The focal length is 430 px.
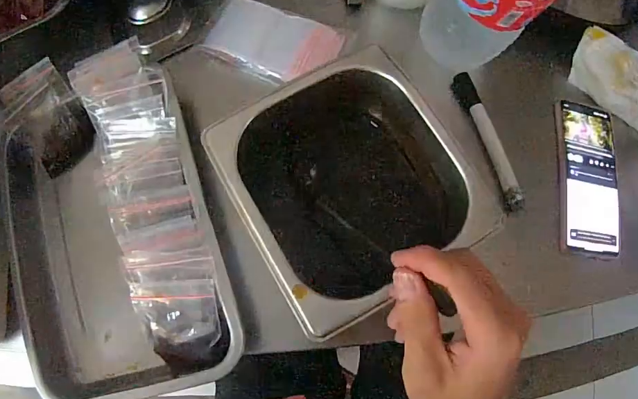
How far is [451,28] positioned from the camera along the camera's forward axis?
408 millimetres

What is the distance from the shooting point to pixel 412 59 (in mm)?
471

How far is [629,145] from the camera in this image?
0.41 m

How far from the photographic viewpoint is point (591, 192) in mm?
393

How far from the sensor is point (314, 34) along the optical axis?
0.43 meters

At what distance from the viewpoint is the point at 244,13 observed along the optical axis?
434mm

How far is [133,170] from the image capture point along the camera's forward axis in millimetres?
350

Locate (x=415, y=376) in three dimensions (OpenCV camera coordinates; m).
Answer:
(0.058, 0.101, 0.229)

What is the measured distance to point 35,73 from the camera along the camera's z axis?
0.34 meters

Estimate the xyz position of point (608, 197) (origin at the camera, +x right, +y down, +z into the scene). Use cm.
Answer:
(32.0, -0.6, 39.2)

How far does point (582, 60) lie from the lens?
41.5cm
